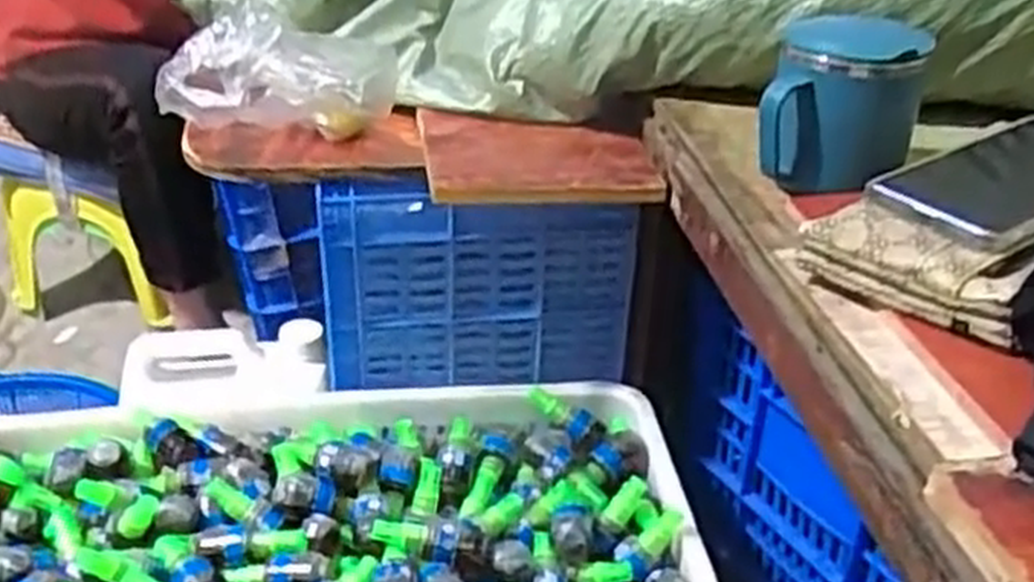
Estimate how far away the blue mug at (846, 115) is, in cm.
68.3
